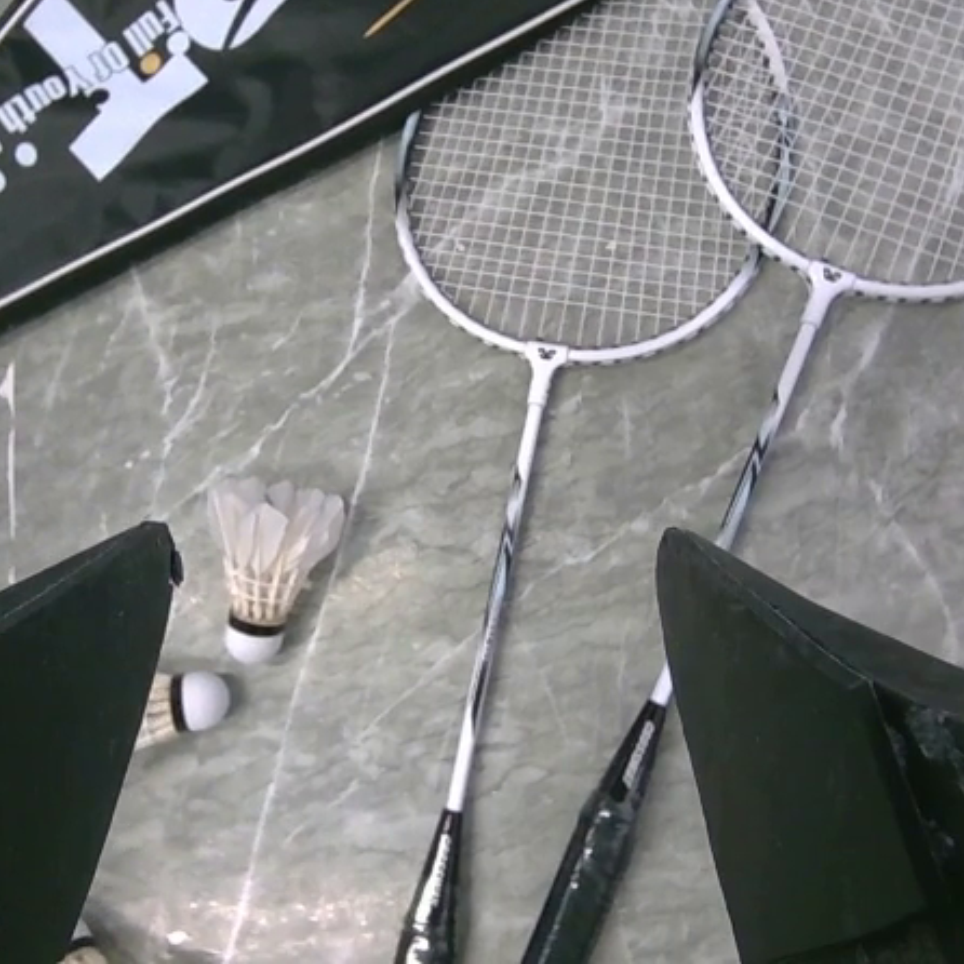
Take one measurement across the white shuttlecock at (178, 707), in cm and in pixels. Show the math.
Real size ~ 2.6 cm
Endpoints: (168, 675), (186, 731)
Apparent size = sqrt((186 - 168)**2 + (731 - 675)**2) = 59 px
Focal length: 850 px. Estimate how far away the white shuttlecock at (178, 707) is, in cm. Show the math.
Depth = focal length * real size / apparent size = 850 * 2.6 / 59 = 37.5 cm
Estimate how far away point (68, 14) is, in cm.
46.8
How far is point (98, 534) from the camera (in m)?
0.439
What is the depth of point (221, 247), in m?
0.464
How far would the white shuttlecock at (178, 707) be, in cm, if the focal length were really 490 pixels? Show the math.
Depth = focal length * real size / apparent size = 490 * 2.6 / 59 = 21.6 cm
